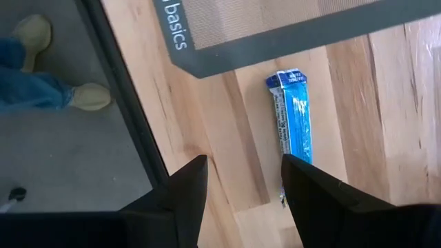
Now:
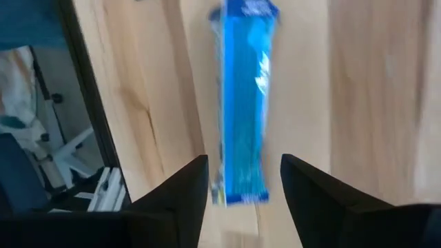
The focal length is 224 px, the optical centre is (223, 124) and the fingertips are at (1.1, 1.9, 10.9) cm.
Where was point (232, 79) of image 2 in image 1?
[292, 123]
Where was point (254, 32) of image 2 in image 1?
[298, 91]
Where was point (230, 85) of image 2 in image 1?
[292, 128]
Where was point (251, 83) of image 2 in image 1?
[302, 125]
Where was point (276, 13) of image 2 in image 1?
[306, 79]
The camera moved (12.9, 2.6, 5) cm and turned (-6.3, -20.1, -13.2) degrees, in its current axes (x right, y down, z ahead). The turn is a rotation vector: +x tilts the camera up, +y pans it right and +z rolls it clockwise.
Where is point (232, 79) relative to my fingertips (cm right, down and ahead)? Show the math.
Same point in image 1: (292, 123)
Lens distortion: small
Corrected for the turn = (292, 123) rotated by (6.3, 20.1, 13.2) degrees = (394, 125)
Disparity in x = 394 - 232 = 162 px
Pixels from centre = 394 - 223 = 171 px
Depth = (focal length * move right - pixels from centre * move ahead) / disparity = (224 * 12.9 - 171 * 5) / 162 = (2889.6 - 855) / 162 = 2034.6 / 162 = 12.6 cm
Right of the camera = (x - centre x) * depth / focal length = (232 - 223) * 12.6 / 224 = 0.5 cm
Down from the camera = (y - centre y) * depth / focal length = (79 - 124) * 12.6 / 224 = -2.5 cm
From the fingertips = (right, down, depth) - fingertips = (0.5, -2.5, 12.6) - (1.1, 1.9, 10.9) = (-0.6, -4.4, 1.7) cm
Is that point where the fingertips would close? no
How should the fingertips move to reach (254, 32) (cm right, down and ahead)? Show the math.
Same point in image 1: (298, 91)
Lens distortion: small
Corrected for the turn = (298, 91) rotated by (6.3, 20.1, 13.2) degrees = (415, 88)
Disparity in x = 415 - 254 = 161 px
Pixels from centre = 415 - 223 = 192 px
Depth = (focal length * move right - pixels from centre * move ahead) / disparity = (224 * 12.9 - 192 * 5) / 161 = (2889.6 - 960) / 161 = 1929.6 / 161 = 12.0 cm
Right of the camera = (x - centre x) * depth / focal length = (254 - 223) * 12.0 / 224 = 1.7 cm
Down from the camera = (y - centre y) * depth / focal length = (32 - 124) * 12.0 / 224 = -4.9 cm
From the fingertips = (right, down, depth) - fingertips = (1.7, -4.9, 12.0) - (1.1, 1.9, 10.9) = (0.6, -6.8, 1.1) cm
Is that point where the fingertips would close? no
